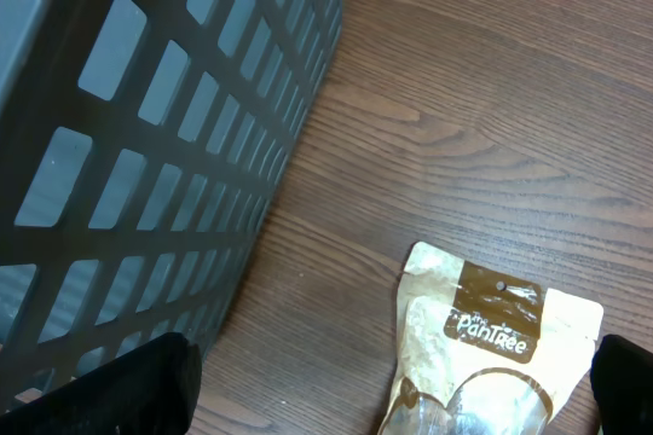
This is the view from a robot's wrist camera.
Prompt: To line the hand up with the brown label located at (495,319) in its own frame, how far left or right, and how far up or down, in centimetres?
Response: right 8.7 cm; down 13.0 cm

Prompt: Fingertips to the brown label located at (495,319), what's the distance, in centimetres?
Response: about 22.8 cm

